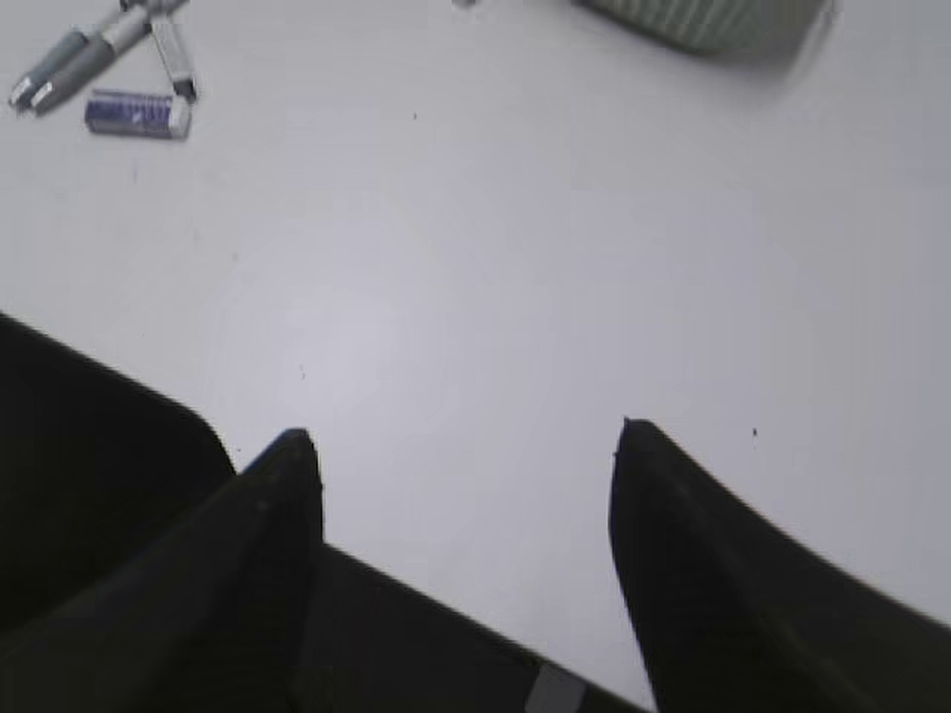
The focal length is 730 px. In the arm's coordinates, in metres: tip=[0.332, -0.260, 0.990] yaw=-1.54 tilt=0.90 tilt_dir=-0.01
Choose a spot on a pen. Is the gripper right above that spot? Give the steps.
Pen: pixel (70, 45)
Spot straight below the gripper: (440, 613)
Offset right in the image ≈ -0.200 m
Offset up in the image ≈ 0.287 m
Image right, in the arm's axes = (cos(yaw), sin(yaw)) = (cos(-1.54), sin(-1.54)) = (0.031, -1.000)
Image up, in the arm's axes = (-sin(yaw), cos(yaw)) = (1.000, 0.031)
Move = offset right × image right + offset up × image up = -0.200 × (0.031, -1.000) + 0.287 × (1.000, 0.031) = (0.281, 0.209) m
Target = tip + move = (0.332, -0.260) + (0.281, 0.209) = (0.613, -0.051) m
Distance to move = √(0.281² + 0.209²) = 0.350 m
Lined up (within 0.02 m)? 0.350 ≥ 0.02, so no
